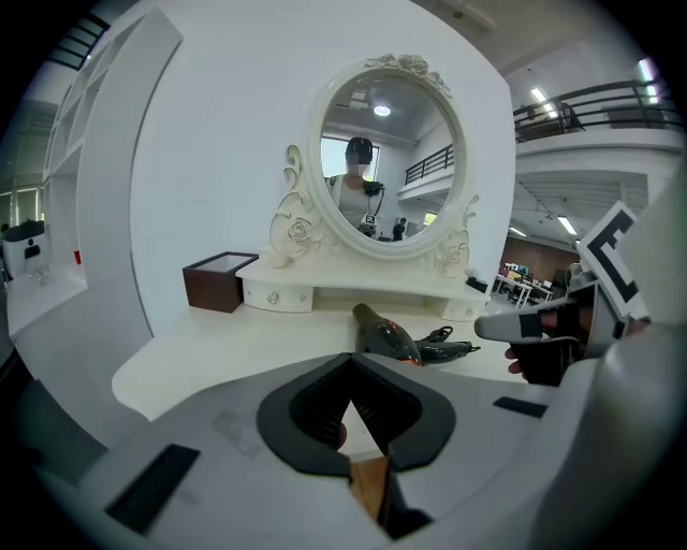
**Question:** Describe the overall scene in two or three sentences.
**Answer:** A white vanity table with an ornate oval mirror stands against a white wall, with a dark brown box and a hair dryer on top. The mirror reflects a person wearing a dark cap, and a gray gripper fills the foreground. Behind on the right is a large indoor space with a railed upper level, ceiling lights and desks.

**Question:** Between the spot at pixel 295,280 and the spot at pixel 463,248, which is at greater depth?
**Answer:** My answer is the spot at pixel 463,248.

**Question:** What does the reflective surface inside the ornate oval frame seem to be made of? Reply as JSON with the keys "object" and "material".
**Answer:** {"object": "mirror surface", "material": "glass"}

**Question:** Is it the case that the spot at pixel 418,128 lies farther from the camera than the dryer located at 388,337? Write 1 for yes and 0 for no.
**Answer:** 1

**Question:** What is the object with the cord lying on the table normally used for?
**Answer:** It is a hair dryer, normally used to blow warm air to dry wet hair.

